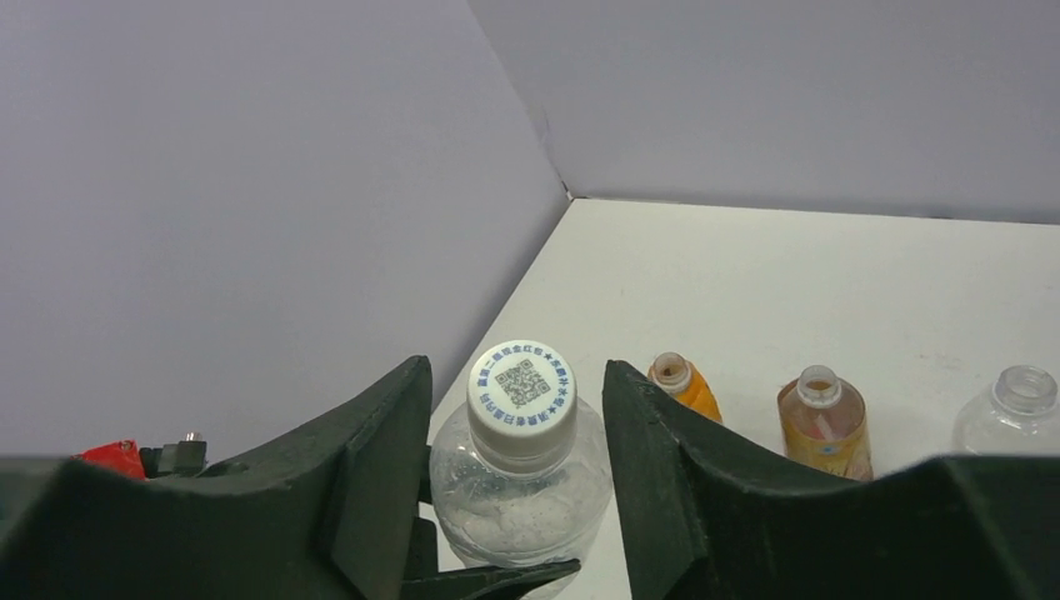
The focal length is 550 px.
If the small pale bottle at 1006,424 stays put and the orange bottle at 675,374 is nudged so they separate, which way is the orange bottle at 675,374 nudged, right or left, as the camera sees it?
left
Cropping steadily from the left border, which object starts losing pixels first: the small pale bottle at 1006,424 or the orange bottle at 675,374?
the orange bottle
